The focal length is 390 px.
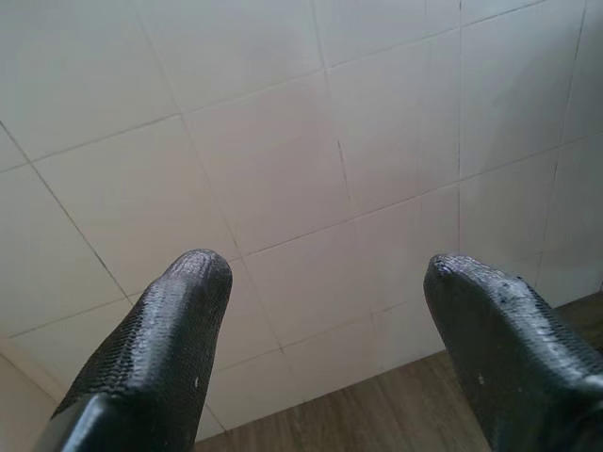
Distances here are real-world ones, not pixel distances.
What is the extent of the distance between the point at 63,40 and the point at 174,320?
47.8cm

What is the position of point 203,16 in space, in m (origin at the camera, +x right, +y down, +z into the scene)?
(-0.114, -0.240, 0.434)

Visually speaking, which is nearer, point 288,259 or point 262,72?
point 262,72

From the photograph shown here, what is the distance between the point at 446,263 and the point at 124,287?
64.1cm

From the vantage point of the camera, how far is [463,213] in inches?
28.26

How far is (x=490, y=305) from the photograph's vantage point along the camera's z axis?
0.236ft

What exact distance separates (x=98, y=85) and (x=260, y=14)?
0.208 meters

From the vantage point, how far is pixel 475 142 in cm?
62.7

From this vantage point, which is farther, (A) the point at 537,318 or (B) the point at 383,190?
(B) the point at 383,190

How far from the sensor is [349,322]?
82.7 cm

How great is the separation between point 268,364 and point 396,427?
31.2 centimetres

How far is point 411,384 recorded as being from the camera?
89.8 cm

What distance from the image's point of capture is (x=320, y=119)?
539mm

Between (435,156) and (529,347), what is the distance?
0.606 m

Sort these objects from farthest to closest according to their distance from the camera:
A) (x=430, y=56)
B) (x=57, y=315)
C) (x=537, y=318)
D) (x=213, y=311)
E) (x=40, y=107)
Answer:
(x=57, y=315) > (x=430, y=56) > (x=40, y=107) > (x=213, y=311) > (x=537, y=318)

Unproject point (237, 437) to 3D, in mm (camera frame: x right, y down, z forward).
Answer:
(-155, 495, 897)

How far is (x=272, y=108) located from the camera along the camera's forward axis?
514 mm

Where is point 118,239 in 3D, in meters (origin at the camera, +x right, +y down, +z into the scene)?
(-0.280, 0.020, 0.578)

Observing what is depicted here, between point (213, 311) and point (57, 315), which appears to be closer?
point (213, 311)

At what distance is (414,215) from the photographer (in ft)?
2.263

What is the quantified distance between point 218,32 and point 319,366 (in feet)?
2.370

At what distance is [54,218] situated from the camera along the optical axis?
0.534 meters

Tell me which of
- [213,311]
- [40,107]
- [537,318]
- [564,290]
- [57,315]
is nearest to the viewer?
[537,318]
